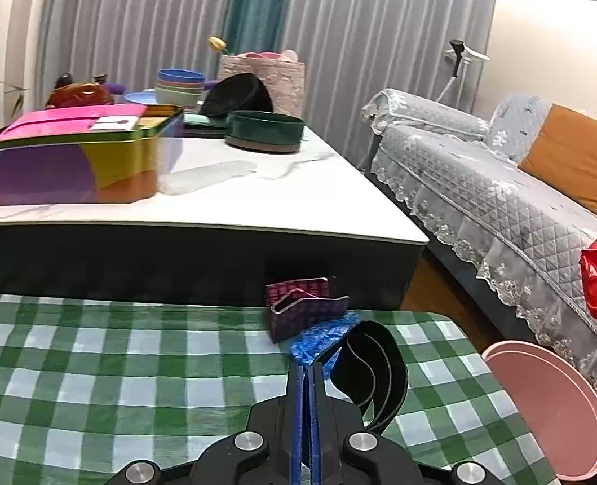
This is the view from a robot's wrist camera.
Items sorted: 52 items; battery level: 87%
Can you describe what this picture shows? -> A black gripper reaches over a green and white checked cloth holding a few small items, with a cluttered white-topped table behind it and a quilted grey sofa to the right.
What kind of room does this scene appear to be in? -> It appears to be a living room in a home.
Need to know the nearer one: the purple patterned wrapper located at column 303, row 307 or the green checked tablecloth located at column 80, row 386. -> green checked tablecloth
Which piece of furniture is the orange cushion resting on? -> The orange cushion is on the sofa.
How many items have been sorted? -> 52 items have been sorted.
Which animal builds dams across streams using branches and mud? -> The beaver builds dams across streams.
